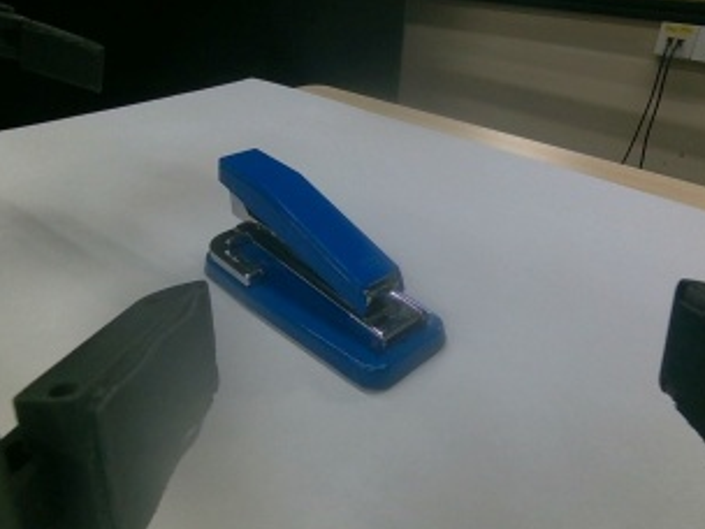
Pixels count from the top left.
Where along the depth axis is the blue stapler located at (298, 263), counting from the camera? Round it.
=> 0.23 meters.
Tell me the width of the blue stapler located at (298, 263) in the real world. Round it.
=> 0.06 meters.
